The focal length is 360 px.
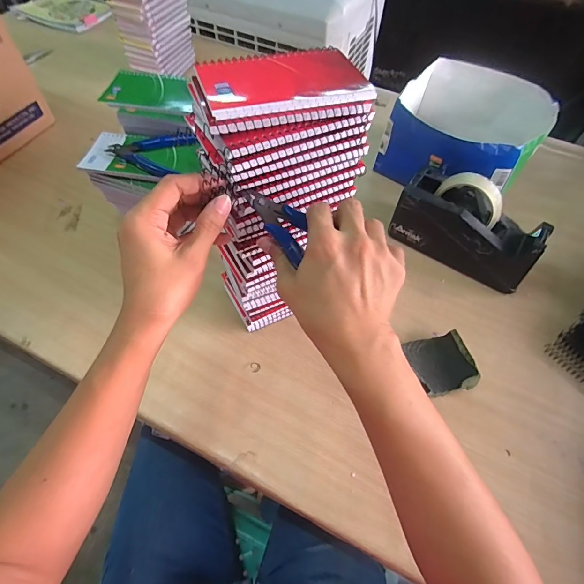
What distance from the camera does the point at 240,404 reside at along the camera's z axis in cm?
42.3

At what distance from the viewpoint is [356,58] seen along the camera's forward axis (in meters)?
1.011

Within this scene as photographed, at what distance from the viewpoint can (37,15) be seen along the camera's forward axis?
1.043 meters

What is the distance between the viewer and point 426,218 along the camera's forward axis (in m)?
0.527

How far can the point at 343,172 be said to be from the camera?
0.340 meters

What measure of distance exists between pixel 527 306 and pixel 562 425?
6.63 inches

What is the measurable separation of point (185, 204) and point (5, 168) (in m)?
0.610

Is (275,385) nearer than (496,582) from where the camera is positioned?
No

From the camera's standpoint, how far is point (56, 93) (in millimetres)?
789

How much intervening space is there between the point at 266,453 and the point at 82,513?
0.580 ft

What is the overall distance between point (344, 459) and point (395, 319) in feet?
0.653

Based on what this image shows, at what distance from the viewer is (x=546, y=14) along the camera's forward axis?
5.727 ft

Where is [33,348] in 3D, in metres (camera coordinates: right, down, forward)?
(-0.333, 0.073, 0.466)

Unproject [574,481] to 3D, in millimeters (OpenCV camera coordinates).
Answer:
(311, 209, 399)

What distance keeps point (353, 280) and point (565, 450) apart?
0.370m

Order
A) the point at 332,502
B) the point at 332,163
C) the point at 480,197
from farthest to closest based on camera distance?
the point at 480,197, the point at 332,502, the point at 332,163

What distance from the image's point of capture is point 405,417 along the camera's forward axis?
233mm

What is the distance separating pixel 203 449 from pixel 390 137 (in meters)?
0.551

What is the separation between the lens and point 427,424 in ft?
0.792

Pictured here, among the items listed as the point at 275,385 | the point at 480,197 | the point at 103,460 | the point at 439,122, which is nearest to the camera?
the point at 103,460

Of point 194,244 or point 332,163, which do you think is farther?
point 332,163

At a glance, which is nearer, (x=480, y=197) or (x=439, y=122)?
(x=480, y=197)

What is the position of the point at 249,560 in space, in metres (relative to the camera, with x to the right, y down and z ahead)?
(-0.066, 0.413, 0.558)
